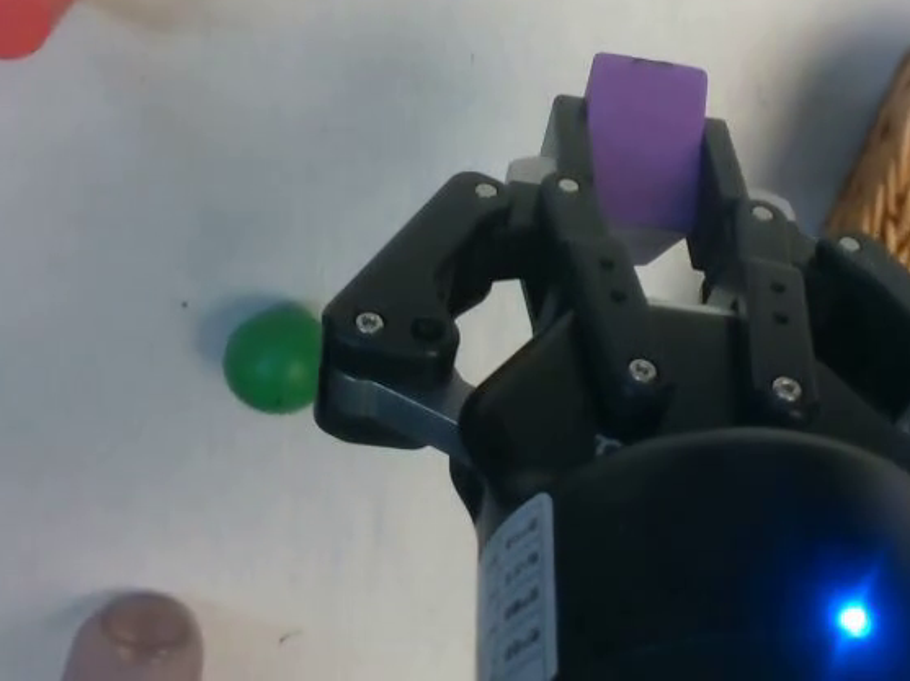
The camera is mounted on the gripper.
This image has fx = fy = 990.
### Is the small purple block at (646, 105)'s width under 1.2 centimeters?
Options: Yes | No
No

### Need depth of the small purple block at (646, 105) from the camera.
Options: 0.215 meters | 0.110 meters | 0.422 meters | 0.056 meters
0.215 meters

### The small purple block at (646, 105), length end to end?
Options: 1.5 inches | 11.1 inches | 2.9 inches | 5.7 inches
1.5 inches

